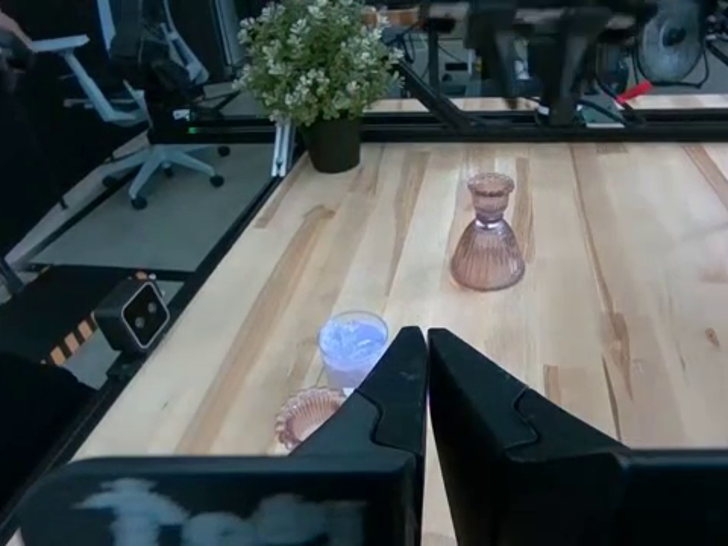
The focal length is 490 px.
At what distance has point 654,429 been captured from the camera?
0.312m

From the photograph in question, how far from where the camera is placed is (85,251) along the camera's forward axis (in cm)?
219.9

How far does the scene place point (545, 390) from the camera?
348 millimetres

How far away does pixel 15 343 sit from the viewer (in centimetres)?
173.3

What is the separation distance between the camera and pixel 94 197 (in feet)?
8.595

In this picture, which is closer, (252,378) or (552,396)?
(552,396)

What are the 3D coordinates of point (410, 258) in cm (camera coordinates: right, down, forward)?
(4.7, -1.4, 49.4)

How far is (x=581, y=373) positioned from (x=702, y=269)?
18.1 cm

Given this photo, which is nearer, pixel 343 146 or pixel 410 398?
pixel 410 398

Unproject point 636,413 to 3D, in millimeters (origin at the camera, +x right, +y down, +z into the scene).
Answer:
(184, 95, 324)

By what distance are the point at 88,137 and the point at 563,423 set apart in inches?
123.38

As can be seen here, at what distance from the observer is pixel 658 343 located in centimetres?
36.7

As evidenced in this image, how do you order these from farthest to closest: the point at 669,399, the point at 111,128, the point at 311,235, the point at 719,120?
the point at 111,128, the point at 719,120, the point at 311,235, the point at 669,399

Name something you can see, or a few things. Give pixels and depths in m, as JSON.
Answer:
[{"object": "pink holder", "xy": [489, 235], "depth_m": 0.430}, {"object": "purple candle", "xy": [354, 343], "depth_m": 0.360}, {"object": "plant", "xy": [310, 69], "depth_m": 0.539}]

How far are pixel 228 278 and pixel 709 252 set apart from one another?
461 millimetres

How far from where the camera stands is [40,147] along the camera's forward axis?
92.16 inches

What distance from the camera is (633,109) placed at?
2.225 ft

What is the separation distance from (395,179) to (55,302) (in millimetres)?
1768
